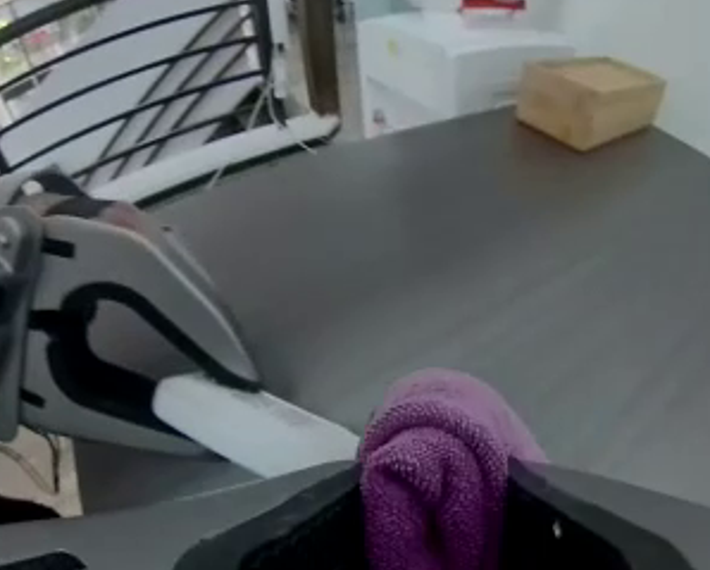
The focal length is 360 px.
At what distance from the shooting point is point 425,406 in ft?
0.328

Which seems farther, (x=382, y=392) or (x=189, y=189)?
(x=189, y=189)

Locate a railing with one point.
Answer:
(115, 41)

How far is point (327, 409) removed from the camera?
0.670ft

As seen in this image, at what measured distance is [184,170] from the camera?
184.5 cm

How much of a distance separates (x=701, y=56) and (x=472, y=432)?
63.1 cm

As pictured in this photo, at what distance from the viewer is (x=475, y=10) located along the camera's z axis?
0.446m

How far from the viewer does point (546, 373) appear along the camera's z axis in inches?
7.77

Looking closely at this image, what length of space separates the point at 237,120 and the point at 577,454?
238.2 cm

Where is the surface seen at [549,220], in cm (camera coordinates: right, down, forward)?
(17.5, -6.0, 29.2)

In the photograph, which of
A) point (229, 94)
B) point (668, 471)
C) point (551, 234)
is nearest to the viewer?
point (668, 471)

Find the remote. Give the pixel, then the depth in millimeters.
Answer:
[256,425], 152 millimeters

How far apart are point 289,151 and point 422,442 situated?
6.701 feet

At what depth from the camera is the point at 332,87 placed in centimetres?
188.6

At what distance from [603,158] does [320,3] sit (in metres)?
1.807

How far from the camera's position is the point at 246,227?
325mm

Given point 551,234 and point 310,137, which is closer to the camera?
point 551,234

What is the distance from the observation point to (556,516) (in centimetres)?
6.5

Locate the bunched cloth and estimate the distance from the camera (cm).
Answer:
(437, 552), 8.4 cm

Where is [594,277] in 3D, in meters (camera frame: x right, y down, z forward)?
(0.187, -0.006, 0.241)
